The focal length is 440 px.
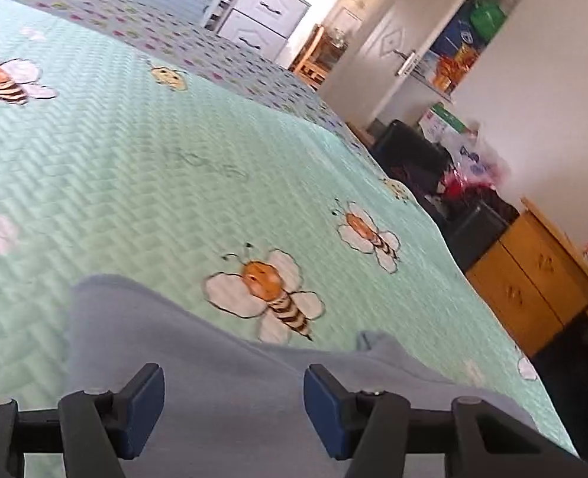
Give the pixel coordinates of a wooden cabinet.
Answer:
(531,280)

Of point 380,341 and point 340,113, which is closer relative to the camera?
point 380,341

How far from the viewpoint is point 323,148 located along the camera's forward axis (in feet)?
3.087

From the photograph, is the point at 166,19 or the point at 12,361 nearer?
the point at 12,361

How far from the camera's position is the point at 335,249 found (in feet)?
1.869

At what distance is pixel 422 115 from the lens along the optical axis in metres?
2.556

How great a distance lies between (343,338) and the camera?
411 mm

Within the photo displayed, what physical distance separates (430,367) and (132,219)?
355 millimetres

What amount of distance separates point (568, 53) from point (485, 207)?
4.274 ft

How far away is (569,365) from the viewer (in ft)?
3.917

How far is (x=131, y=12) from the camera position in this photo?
1057mm

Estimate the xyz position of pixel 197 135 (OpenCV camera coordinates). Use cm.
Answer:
(-13.2, -14.6, 59.2)

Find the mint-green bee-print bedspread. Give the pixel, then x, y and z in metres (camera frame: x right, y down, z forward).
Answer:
[64, 173], at (-0.196, -0.059, 0.341)

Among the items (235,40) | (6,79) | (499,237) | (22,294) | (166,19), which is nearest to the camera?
(22,294)

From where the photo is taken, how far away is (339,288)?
48.8 centimetres

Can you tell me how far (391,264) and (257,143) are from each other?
288mm

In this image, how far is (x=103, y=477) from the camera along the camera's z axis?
0.062 metres

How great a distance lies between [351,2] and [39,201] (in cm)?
458.4

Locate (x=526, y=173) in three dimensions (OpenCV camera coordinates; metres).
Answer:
(1.164, -0.333, 1.962)
